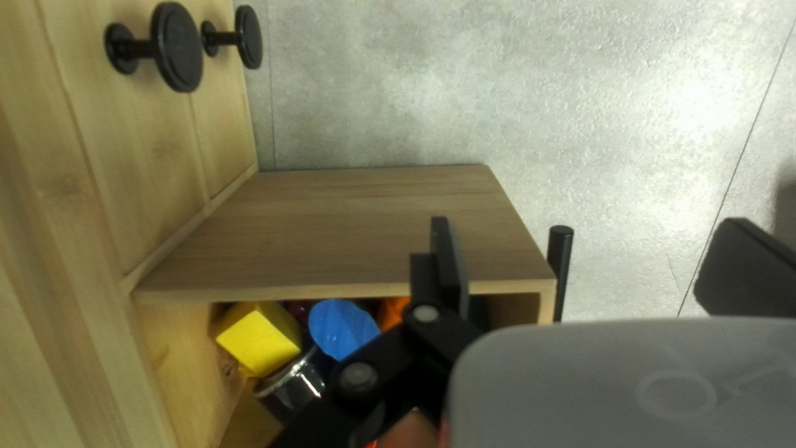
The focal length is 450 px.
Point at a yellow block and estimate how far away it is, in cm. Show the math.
Location: (258, 336)
Endpoints: (234, 356), (287, 311)
Span in pixels = sqrt((287 - 234)**2 + (356 - 311)**2) = 70 px
Actual span ~ 3.9 cm
Depth = focal length * actual span / span in pixels = 450 * 3.9 / 70 = 25.1 cm
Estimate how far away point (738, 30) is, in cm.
26.3
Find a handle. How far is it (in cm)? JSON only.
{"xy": [172, 47], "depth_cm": 15.5}
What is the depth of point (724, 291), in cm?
12.6
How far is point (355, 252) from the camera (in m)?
0.186
